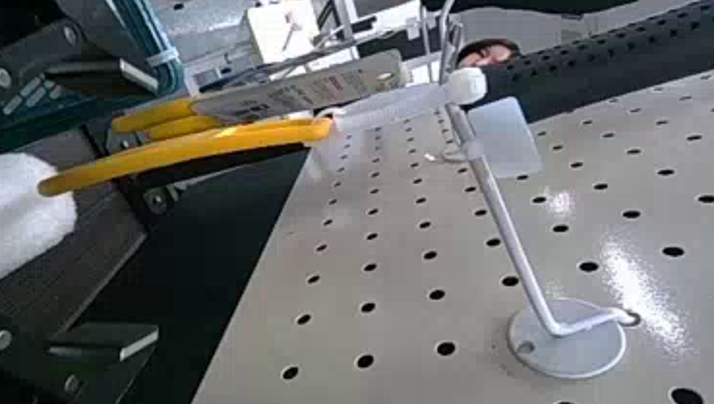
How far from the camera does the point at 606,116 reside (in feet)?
0.92

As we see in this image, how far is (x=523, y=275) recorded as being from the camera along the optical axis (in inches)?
4.87

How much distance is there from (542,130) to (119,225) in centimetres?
48.1

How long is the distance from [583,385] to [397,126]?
1.007 ft

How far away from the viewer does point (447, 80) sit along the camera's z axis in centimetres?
10.2

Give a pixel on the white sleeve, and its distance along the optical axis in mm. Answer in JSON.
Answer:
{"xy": [22, 217], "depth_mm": 141}

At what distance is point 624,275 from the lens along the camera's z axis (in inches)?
5.99

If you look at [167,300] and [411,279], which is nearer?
[411,279]

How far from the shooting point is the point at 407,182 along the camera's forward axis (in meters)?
0.28

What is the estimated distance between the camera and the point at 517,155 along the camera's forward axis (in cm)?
10.2

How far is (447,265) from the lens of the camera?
18.6 cm

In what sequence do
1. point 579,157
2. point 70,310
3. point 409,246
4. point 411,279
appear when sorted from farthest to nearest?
point 70,310 → point 579,157 → point 409,246 → point 411,279

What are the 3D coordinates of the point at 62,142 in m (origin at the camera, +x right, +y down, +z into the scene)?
(-0.325, -0.066, 0.451)

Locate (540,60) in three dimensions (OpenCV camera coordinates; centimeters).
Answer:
(4.7, -3.6, 10.9)

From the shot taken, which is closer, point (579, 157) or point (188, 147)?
point (188, 147)

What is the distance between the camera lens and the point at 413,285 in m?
0.18

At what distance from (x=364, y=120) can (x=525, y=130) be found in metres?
0.04

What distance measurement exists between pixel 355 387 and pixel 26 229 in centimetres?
12.7
